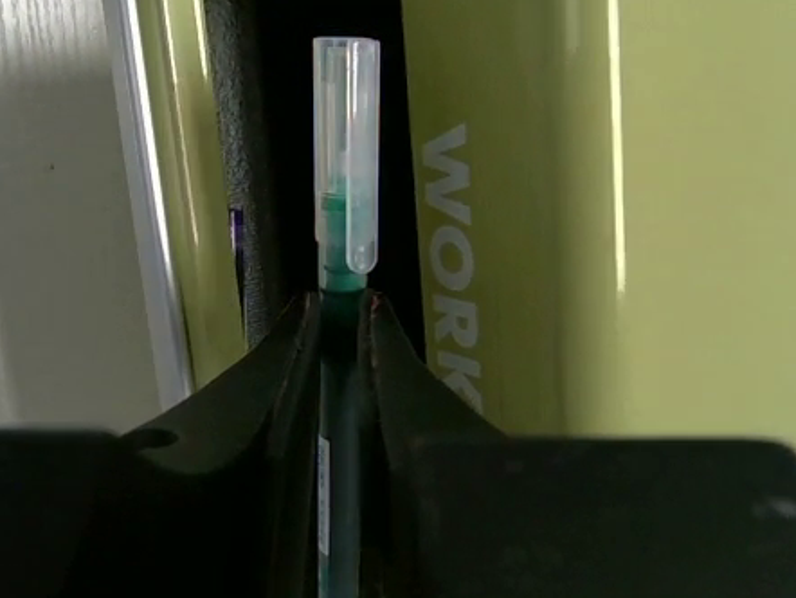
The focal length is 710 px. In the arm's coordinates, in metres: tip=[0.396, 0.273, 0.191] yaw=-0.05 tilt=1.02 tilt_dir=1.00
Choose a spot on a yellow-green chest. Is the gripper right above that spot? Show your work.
Yellow-green chest: pixel (606, 148)
Going straight down, the gripper lands at: (90, 251)
Gap right in the picture ≈ 0.050 m
Gap up in the picture ≈ 0.035 m
Picture right, in the arm's axes = (cos(yaw), sin(yaw)) = (cos(-0.05), sin(-0.05)) = (0.999, -0.050)
Picture up, in the arm's axes = (-sin(yaw), cos(yaw)) = (0.050, 0.999)
Move = gap right × picture right + gap up × picture up = 0.050 × (0.999, -0.050) + 0.035 × (0.050, 0.999) = (0.052, 0.032) m
Goal = tip + move = (0.396, 0.273) + (0.052, 0.032) = (0.448, 0.305) m
Length of the move = √(0.052² + 0.032²) = 0.061 m
Lined up (within 0.02 m)? 0.061 ≥ 0.02, so no
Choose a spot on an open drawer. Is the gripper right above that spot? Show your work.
Open drawer: pixel (164, 148)
Going straight down, the gripper lands at: (90, 251)
Gap right in the picture ≈ -0.024 m (measured in the arm's xy plane; from this camera angle, the point appears right of the landing spot)
Gap up in the picture ≈ 0.034 m
Picture right, in the arm's axes = (cos(yaw), sin(yaw)) = (cos(-0.05), sin(-0.05)) = (0.999, -0.050)
Picture up, in the arm's axes = (-sin(yaw), cos(yaw)) = (0.050, 0.999)
Move = gap right × picture right + gap up × picture up = -0.024 × (0.999, -0.050) + 0.034 × (0.050, 0.999) = (-0.022, 0.035) m
Goal = tip + move = (0.396, 0.273) + (-0.022, 0.035) = (0.374, 0.308) m
Length of the move = √((-0.022)² + 0.035²) = 0.041 m
Lined up (within 0.02 m)? 0.041 ≥ 0.02, so no
